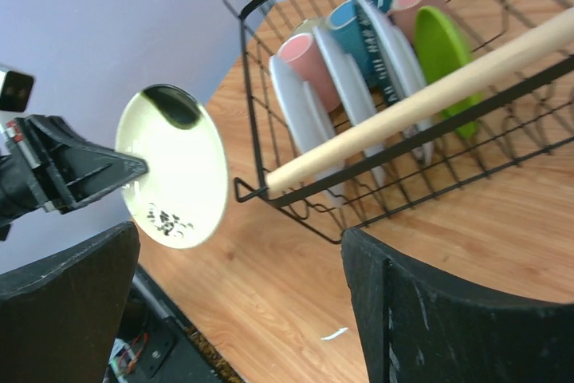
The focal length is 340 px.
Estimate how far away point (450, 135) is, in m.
0.416
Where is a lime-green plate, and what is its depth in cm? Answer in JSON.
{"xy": [440, 44], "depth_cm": 34.5}
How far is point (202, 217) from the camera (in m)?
0.312
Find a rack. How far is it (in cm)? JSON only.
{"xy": [531, 120], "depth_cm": 36.9}
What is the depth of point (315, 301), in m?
0.420
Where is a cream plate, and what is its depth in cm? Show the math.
Position in the image: (167, 132)
Edges: (160, 84), (185, 247)
Apparent span = sqrt((185 - 160)^2 + (247 - 84)^2) = 165 px
True span: about 15.1 cm
Distance from the camera = focal length * true span / apparent span = 340 * 15.1 / 165 = 31.1 cm
